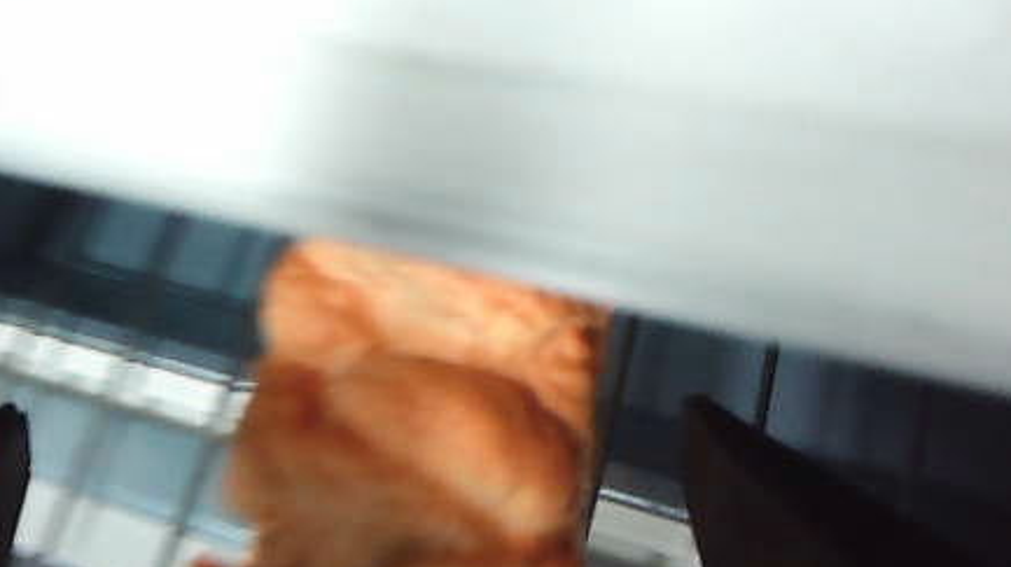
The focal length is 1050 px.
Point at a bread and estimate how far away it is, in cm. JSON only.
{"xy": [407, 540], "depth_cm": 9.1}
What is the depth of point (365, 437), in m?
0.10
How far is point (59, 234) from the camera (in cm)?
26.1
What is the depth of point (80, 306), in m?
0.25
